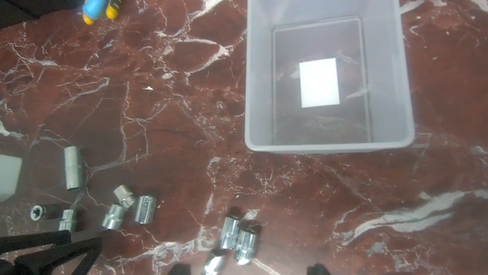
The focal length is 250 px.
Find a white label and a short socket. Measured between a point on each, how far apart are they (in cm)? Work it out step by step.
White label: at (317, 72), depth: about 25.0 cm
Short socket: at (116, 212), depth: about 26.5 cm
Offset across the image: about 24.9 cm
Depth offset = 26.5 - 25.0 = 1.5 cm
Straight-line distance = sqrt(offset across the image^2 + depth offset^2) = sqrt(24.9^2 + 1.5^2) = 24.9 cm
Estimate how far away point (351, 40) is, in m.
0.249
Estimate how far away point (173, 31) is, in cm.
31.0
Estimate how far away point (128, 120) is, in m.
0.302
